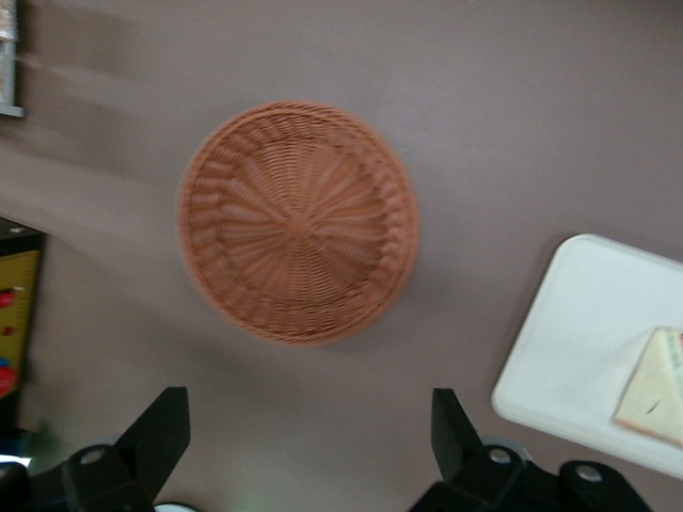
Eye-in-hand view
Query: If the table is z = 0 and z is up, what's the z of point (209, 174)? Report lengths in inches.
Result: 1.4 inches
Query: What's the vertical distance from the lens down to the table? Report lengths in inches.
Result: 21.2 inches
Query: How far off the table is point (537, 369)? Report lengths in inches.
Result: 0.0 inches
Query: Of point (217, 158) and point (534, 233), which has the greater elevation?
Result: point (217, 158)
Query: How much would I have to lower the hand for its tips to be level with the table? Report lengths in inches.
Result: 15.3 inches
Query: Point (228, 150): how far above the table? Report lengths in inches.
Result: 1.4 inches
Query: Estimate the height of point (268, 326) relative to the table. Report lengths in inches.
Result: 1.7 inches
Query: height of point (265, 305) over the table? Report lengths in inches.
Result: 0.9 inches
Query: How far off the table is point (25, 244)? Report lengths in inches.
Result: 1.5 inches
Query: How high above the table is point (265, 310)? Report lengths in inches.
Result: 1.1 inches
